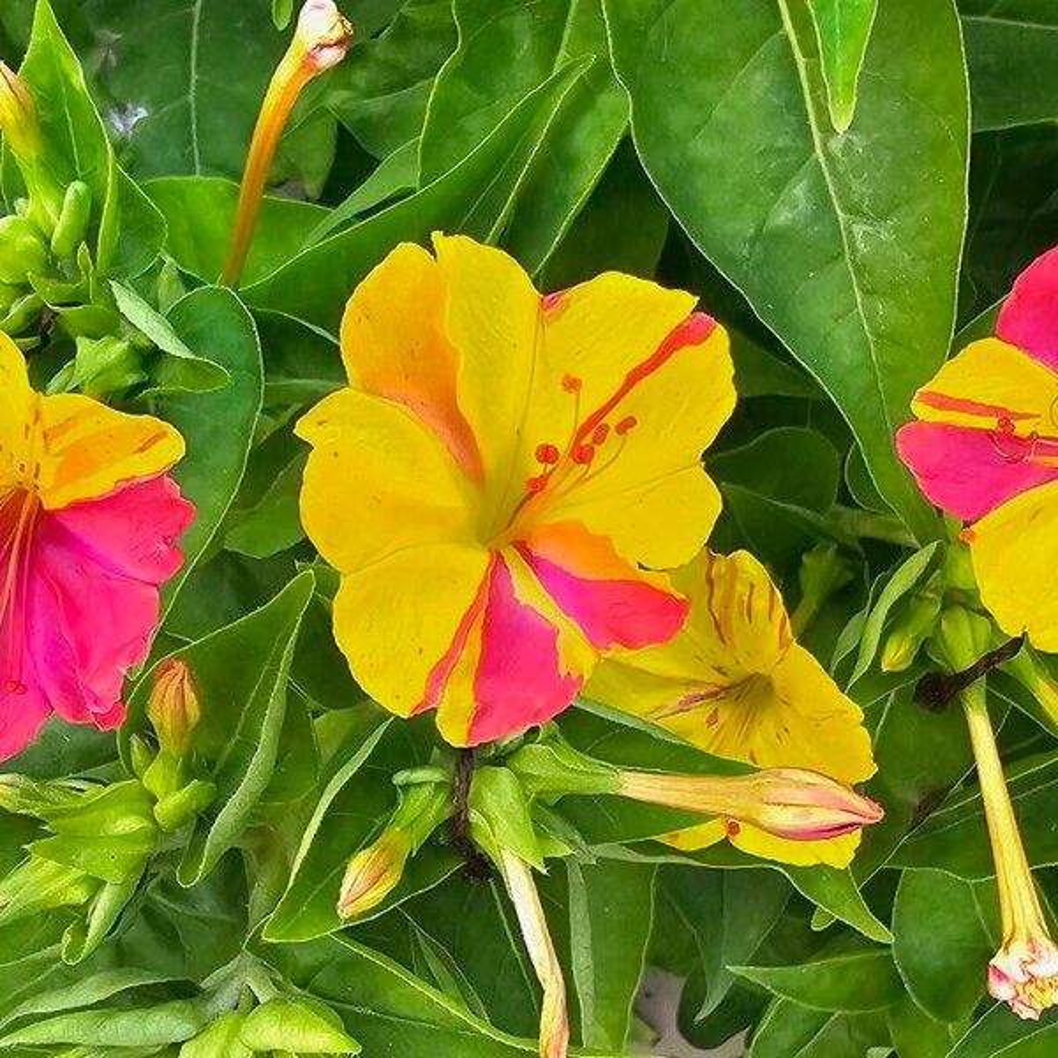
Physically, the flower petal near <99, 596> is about 1.7 cm in length.
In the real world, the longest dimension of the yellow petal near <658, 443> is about 2.0 cm.
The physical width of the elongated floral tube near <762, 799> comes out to 0.4 cm.
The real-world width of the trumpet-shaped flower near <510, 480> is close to 3.1 cm.
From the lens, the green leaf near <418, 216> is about 17.8 cm away.
